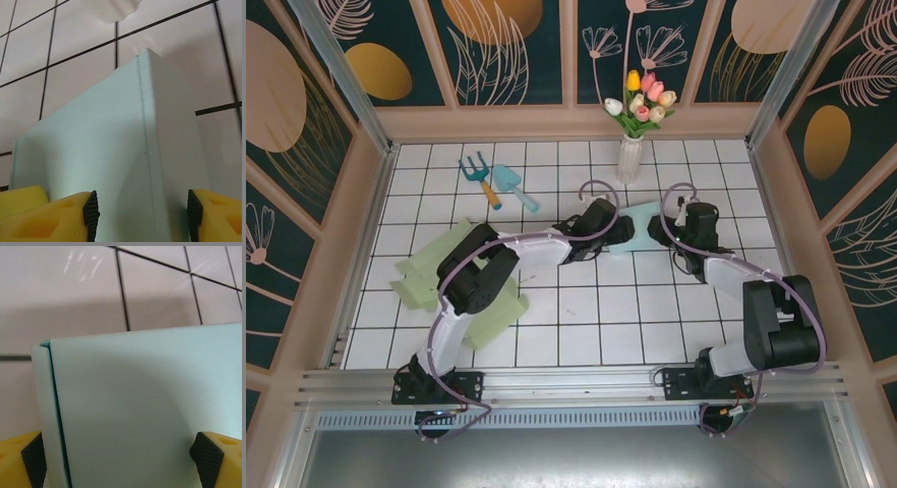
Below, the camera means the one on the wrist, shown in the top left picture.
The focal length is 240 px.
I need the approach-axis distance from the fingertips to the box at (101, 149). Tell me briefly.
0.035 meters ahead.
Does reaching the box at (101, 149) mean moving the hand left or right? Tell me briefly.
Going by the photo, left.
